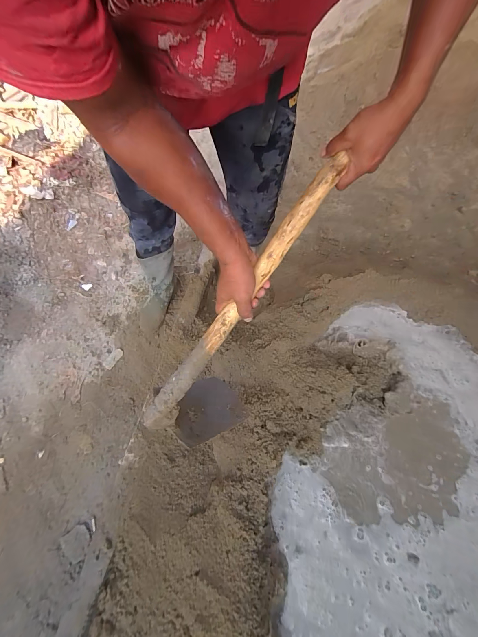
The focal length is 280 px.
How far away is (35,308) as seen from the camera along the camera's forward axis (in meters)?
1.159

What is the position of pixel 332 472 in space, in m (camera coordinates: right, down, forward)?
(0.256, 0.422, 0.754)

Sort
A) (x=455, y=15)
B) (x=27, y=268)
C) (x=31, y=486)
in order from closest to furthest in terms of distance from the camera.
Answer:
(x=455, y=15) < (x=31, y=486) < (x=27, y=268)

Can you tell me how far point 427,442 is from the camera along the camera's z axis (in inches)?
30.61

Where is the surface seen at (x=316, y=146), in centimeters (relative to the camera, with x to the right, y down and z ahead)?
(43.0, -95.6, 152.6)

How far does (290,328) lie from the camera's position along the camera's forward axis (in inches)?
32.86

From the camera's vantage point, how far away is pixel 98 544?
2.622 ft

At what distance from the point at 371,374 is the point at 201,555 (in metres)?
0.665

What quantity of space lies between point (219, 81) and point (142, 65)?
91 mm

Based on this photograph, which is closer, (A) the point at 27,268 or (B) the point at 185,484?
(B) the point at 185,484

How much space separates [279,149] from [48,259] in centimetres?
114.9

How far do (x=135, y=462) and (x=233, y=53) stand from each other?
982 millimetres

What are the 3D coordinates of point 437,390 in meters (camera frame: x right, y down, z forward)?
(0.598, 0.216, 0.829)

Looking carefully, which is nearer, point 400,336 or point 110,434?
point 400,336

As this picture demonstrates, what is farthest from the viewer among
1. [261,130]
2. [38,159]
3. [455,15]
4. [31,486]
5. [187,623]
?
[38,159]

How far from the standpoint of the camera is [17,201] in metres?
1.319

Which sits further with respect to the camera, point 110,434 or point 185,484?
point 110,434

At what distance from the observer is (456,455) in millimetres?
769

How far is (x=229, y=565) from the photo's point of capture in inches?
24.69

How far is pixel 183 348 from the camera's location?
965 millimetres

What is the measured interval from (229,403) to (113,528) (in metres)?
0.536

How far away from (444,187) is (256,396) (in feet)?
4.678

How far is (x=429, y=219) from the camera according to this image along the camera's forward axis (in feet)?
4.285
